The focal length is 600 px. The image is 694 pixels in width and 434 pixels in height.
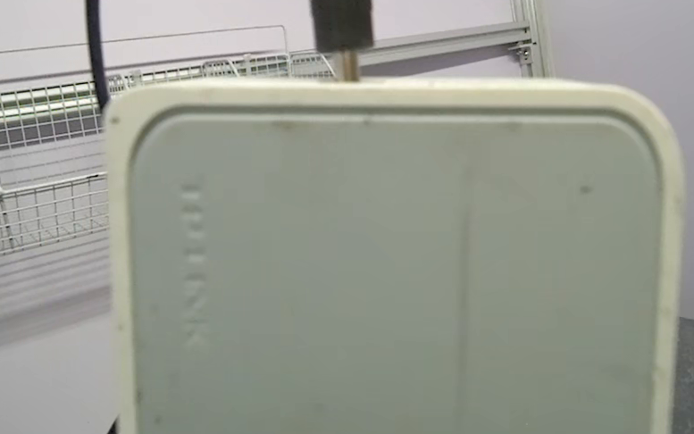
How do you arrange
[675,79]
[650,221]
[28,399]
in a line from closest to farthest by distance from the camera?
[650,221], [28,399], [675,79]

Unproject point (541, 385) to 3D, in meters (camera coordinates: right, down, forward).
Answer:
(0.023, 0.018, 0.074)

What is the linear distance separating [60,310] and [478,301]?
0.67 meters

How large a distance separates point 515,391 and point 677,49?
0.85m

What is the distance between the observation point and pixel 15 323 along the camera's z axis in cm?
64.3

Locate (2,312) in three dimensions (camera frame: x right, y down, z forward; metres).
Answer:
(-0.341, 0.083, 0.637)

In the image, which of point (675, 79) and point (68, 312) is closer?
point (68, 312)

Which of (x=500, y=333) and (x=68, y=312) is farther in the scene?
(x=68, y=312)

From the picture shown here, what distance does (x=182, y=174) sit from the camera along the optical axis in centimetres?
6.9

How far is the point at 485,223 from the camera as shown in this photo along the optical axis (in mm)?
70

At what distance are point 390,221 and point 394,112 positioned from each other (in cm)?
1.2

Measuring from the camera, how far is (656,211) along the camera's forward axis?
0.07 m

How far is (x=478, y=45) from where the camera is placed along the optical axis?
34.79 inches

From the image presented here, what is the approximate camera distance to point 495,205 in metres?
0.07

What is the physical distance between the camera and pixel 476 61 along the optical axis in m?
0.92

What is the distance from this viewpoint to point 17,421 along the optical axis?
2.121 ft

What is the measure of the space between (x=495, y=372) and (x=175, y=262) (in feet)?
0.13

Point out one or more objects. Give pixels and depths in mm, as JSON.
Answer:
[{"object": "white switch", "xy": [391, 345], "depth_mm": 73}]
